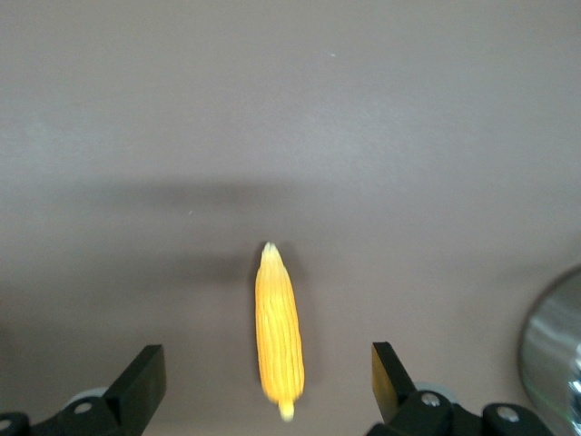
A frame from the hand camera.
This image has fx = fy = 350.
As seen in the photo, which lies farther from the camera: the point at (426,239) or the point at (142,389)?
point at (426,239)
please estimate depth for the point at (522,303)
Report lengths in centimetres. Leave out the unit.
41.7
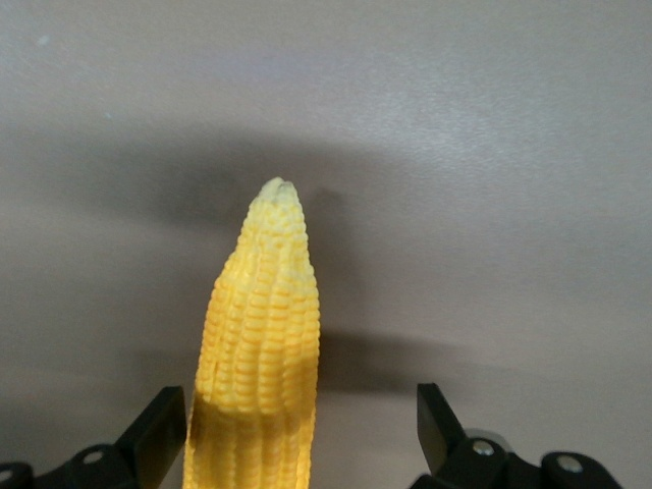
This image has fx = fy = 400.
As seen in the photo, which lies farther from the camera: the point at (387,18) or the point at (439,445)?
point at (387,18)
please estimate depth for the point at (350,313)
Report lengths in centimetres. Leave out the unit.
16.6
